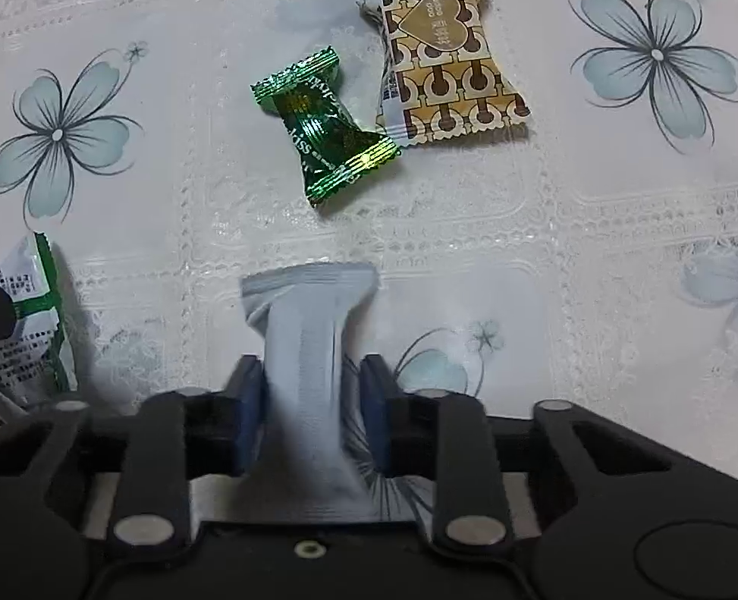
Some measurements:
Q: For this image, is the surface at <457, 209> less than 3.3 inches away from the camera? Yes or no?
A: No.
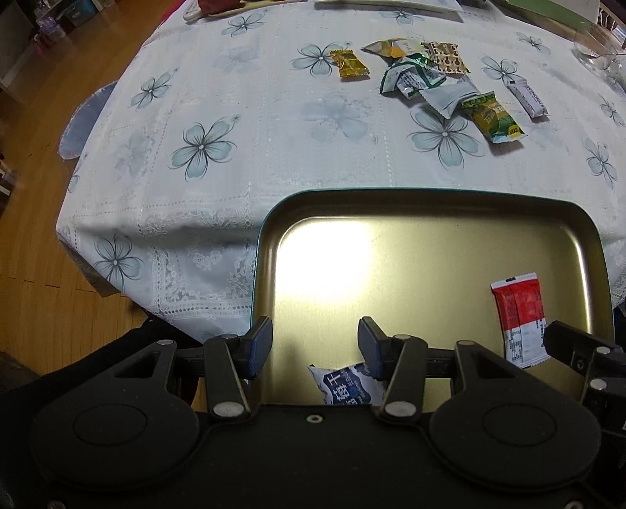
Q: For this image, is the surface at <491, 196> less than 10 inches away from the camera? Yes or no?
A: Yes.
